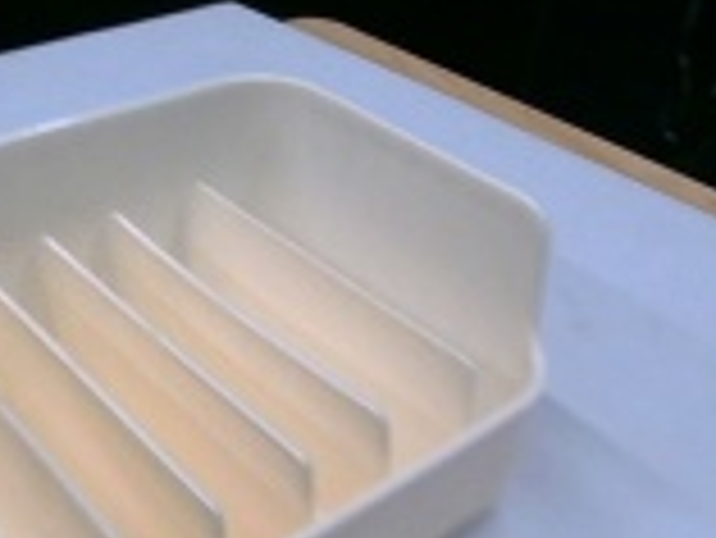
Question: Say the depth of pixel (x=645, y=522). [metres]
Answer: 0.297 metres

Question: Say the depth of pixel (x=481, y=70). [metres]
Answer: 1.542 metres

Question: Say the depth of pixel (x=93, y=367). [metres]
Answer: 0.283 metres

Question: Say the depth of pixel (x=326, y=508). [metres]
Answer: 0.256 metres

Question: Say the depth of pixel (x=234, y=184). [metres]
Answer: 0.336 metres

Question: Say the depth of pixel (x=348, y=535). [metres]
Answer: 0.230 metres

